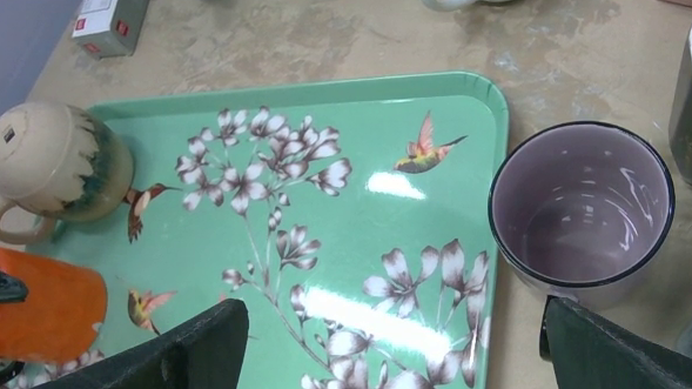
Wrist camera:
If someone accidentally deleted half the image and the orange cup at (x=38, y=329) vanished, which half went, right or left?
Left
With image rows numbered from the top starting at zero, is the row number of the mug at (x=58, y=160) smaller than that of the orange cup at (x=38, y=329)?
Yes
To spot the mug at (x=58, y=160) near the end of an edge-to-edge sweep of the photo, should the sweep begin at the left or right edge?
Right
